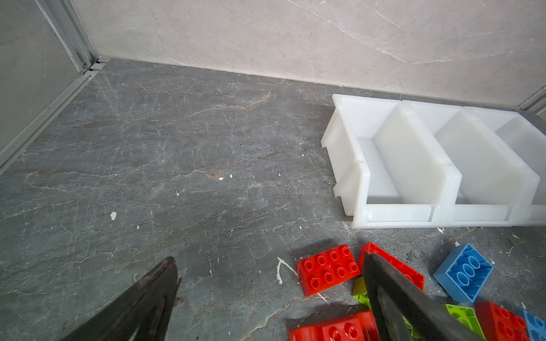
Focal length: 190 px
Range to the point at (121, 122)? 12 inches.
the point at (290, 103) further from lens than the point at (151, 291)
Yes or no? Yes.
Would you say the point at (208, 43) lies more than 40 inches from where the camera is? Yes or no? No.
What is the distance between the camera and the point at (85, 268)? 8 inches.
